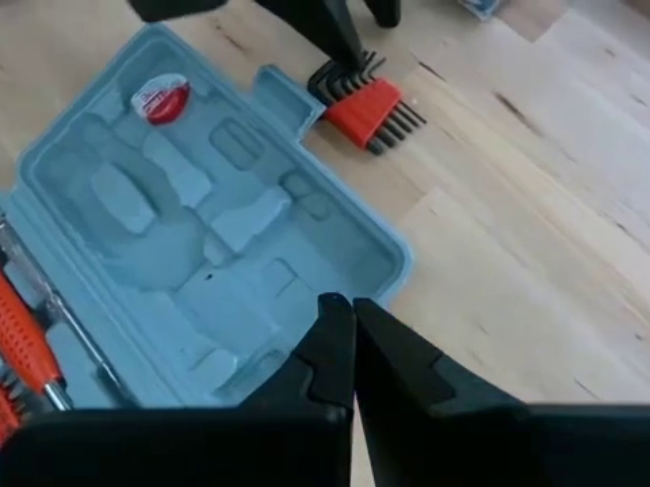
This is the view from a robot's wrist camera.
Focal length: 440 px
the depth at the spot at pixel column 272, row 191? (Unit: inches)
9.2 inches
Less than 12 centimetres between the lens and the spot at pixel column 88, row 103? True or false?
false
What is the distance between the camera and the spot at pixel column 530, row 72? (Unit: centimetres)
22.8 centimetres
